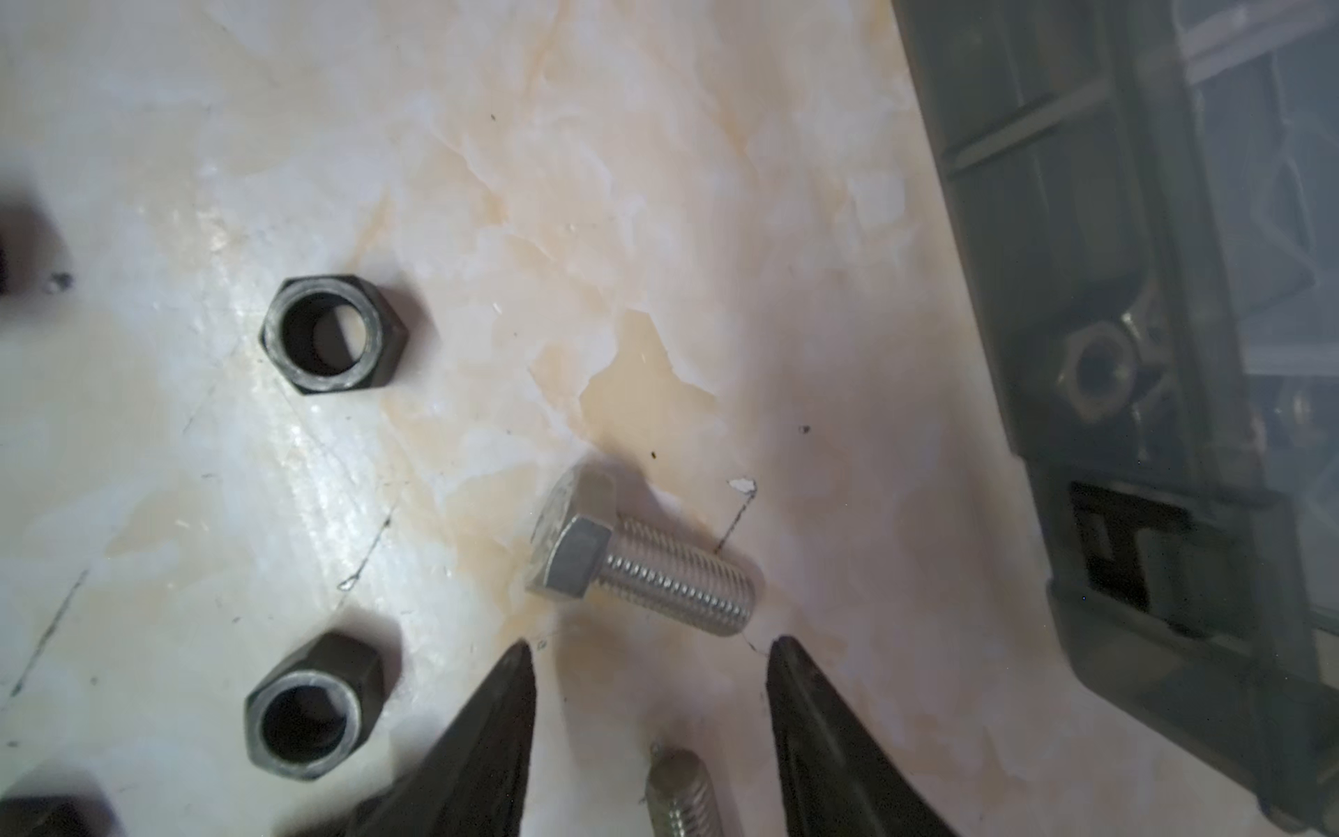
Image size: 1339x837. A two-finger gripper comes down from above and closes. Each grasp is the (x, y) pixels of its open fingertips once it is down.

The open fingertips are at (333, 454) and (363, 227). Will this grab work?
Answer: Yes

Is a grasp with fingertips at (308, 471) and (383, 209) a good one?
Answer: Yes

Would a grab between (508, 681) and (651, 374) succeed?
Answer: Yes

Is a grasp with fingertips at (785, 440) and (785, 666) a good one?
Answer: No

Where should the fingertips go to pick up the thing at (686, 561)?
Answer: [[616, 648], [676, 472]]

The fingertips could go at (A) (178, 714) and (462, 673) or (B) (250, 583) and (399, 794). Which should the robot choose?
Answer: A

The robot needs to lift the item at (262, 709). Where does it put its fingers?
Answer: [[224, 631], [418, 744]]

